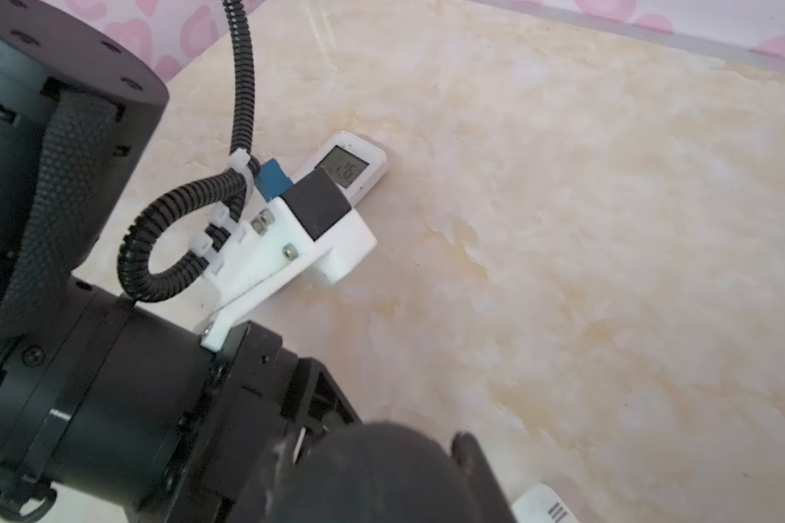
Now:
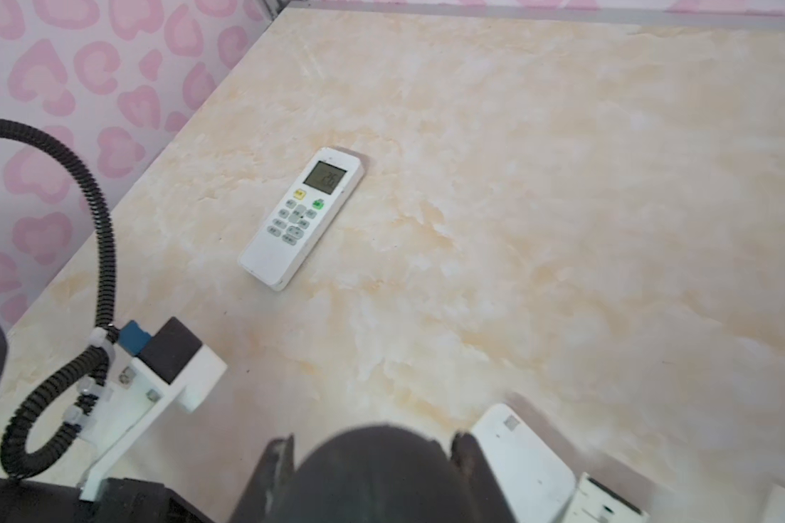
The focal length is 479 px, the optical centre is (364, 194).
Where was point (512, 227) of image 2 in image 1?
[562, 268]
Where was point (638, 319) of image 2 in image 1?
[714, 413]
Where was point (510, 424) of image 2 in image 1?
[555, 514]
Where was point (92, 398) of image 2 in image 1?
moved
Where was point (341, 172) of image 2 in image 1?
[362, 164]
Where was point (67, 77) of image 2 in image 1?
out of view
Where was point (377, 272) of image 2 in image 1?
[393, 291]
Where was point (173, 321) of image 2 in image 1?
moved
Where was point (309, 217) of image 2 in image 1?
hidden
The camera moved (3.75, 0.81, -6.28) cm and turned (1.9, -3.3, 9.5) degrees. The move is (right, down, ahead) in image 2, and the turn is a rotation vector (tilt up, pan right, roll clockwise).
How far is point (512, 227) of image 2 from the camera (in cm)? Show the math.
Match in image 1: (562, 268)
Lens distortion: small
Corrected for the turn = (562, 268) rotated by (-1.9, 3.3, -9.5) degrees = (607, 249)
Parallax in x = 607 − 512 = 95 px
Pixels from centre = 607 − 364 = 243 px
Depth = (focal length × move right − pixels from centre × move ahead) / parallax = (479 × 3.75 − 243 × (-6.28)) / 95 = (1796.25 − (-1526.04)) / 95 = 3322.29 / 95 = 35.0 cm
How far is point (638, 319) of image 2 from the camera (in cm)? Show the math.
Match in image 1: (714, 413)
Lens distortion: small, but non-square pixels can throw off triangulation
Depth ≈ 28.5 cm
